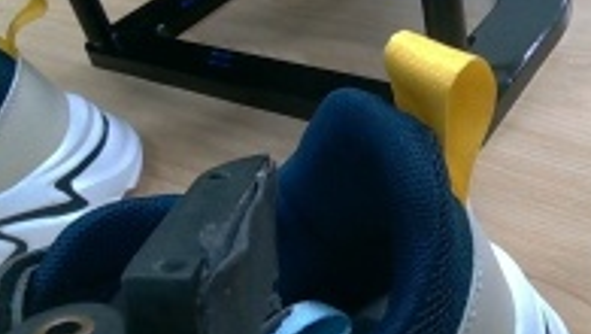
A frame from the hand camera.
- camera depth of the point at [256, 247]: 9.0 cm
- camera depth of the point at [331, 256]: 17.4 cm
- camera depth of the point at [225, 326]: 7.9 cm
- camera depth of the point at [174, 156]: 33.7 cm
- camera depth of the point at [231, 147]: 33.1 cm
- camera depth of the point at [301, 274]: 18.0 cm
